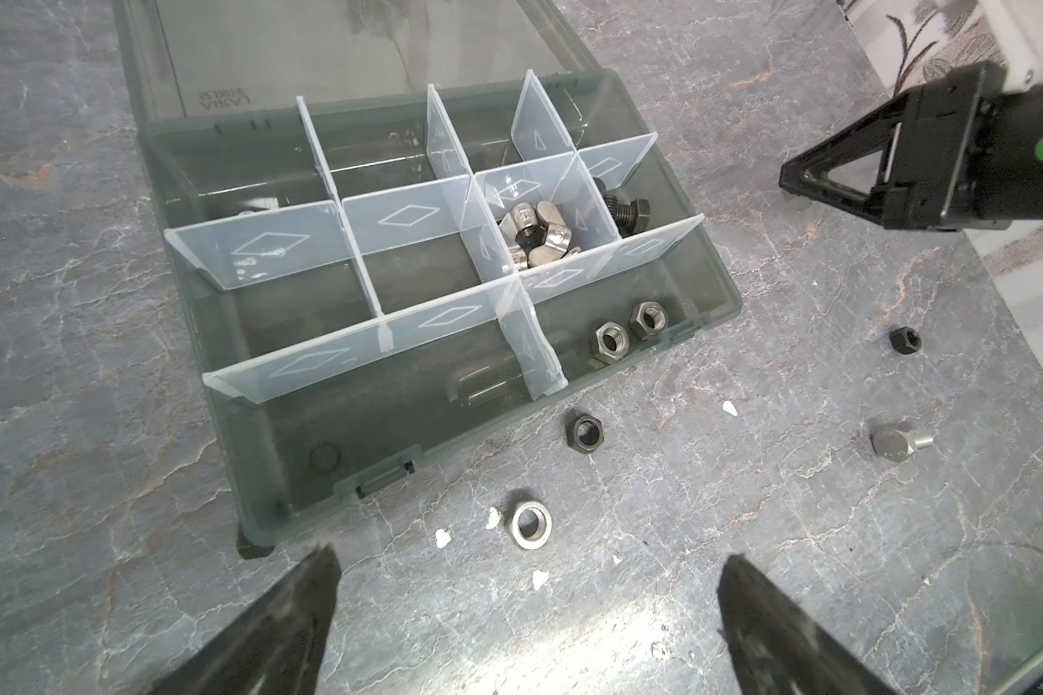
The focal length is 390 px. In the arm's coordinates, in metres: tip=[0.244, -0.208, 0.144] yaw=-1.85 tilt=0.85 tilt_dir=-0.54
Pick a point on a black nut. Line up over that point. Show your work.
Black nut: pixel (583, 430)
Spot straight below the gripper: (452, 530)
Gap right in the picture ≈ 0.081 m
Gap up in the picture ≈ 0.054 m
Picture right, in the arm's axes = (cos(yaw), sin(yaw)) = (cos(-1.85), sin(-1.85)) = (-0.276, -0.961)
Picture up, in the arm's axes = (-sin(yaw), cos(yaw)) = (0.961, -0.276)
Move = gap right × picture right + gap up × picture up = 0.081 × (-0.276, -0.961) + 0.054 × (0.961, -0.276) = (0.030, -0.093) m
Goal = tip + move = (0.244, -0.208) + (0.030, -0.093) = (0.274, -0.301) m
Length of the move = √(0.030² + (-0.093)²) = 0.098 m
Already lined up (within 0.02 m)? 0.098 ≥ 0.02, so no
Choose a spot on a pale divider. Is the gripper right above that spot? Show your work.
Pale divider: pixel (548, 281)
Spot straight below the gripper: (452, 530)
Gap right in the picture ≈ 0.045 m
Gap up in the picture ≈ 0.133 m
Picture right, in the arm's axes = (cos(yaw), sin(yaw)) = (cos(-1.85), sin(-1.85)) = (-0.276, -0.961)
Picture up, in the arm's axes = (-sin(yaw), cos(yaw)) = (0.961, -0.276)
Move = gap right × picture right + gap up × picture up = 0.045 × (-0.276, -0.961) + 0.133 × (0.961, -0.276) = (0.115, -0.080) m
Goal = tip + move = (0.244, -0.208) + (0.115, -0.080) = (0.359, -0.288) m
Length of the move = √(0.115² + (-0.080)²) = 0.140 m
Lined up (within 0.02 m)? 0.140 ≥ 0.02, so no
